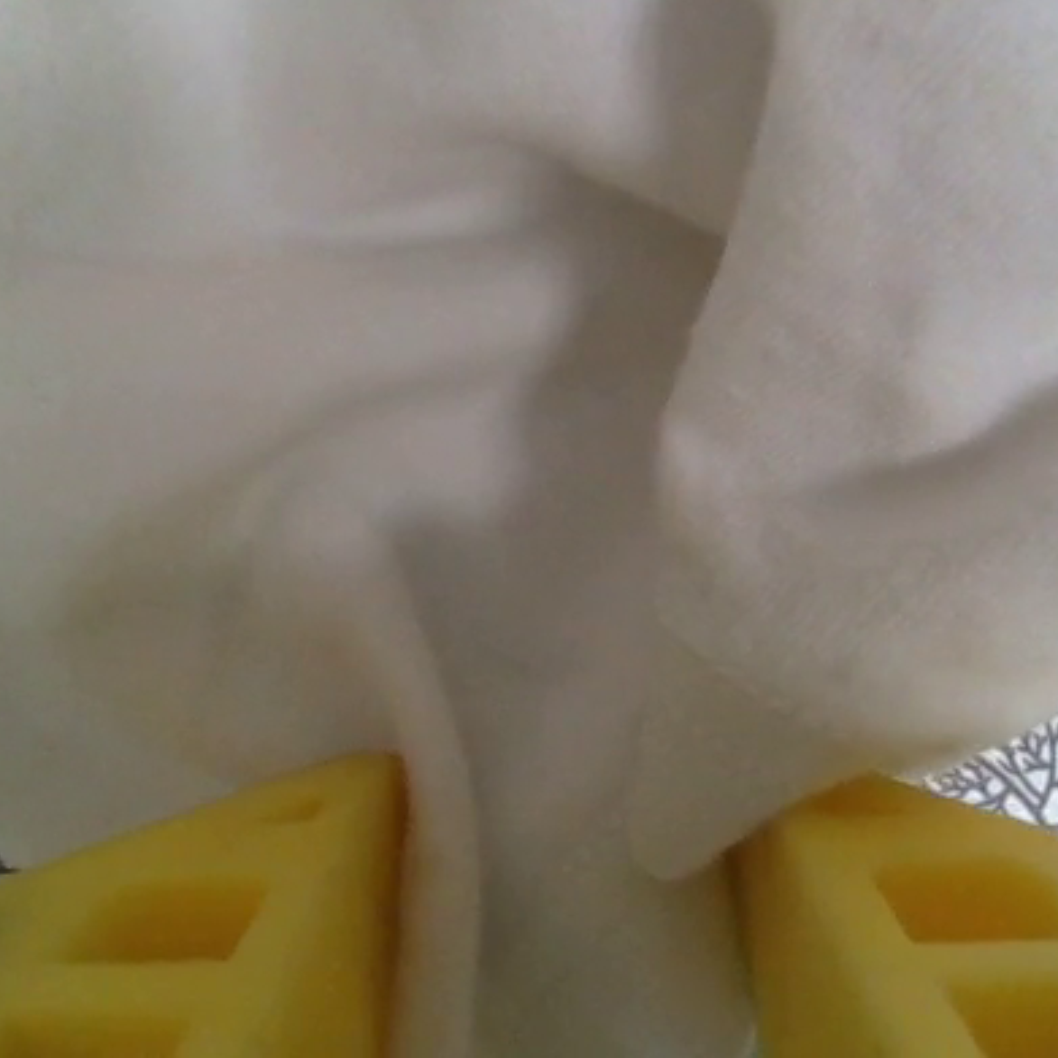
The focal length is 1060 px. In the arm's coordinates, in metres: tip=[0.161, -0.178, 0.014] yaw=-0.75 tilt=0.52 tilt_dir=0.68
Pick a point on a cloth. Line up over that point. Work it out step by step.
Cloth: pixel (634, 293)
Spot straight below the gripper: (570, 795)
Gap right in the picture ≈ 0.007 m
Gap up in the picture ≈ 0.046 m
Picture right, in the arm's axes = (cos(yaw), sin(yaw)) = (cos(-0.75), sin(-0.75)) = (0.732, -0.682)
Picture up, in the arm's axes = (-sin(yaw), cos(yaw)) = (0.682, 0.732)
Move = gap right × picture right + gap up × picture up = 0.007 × (0.732, -0.682) + 0.046 × (0.682, 0.732) = (0.036, 0.029) m
New position = tip + move = (0.161, -0.178) + (0.036, 0.029) = (0.197, -0.149) m
Distance to move = √(0.036² + 0.029²) = 0.046 m
Lined up to begin with (within 0.02 m)? 0.046 ≥ 0.02, so no
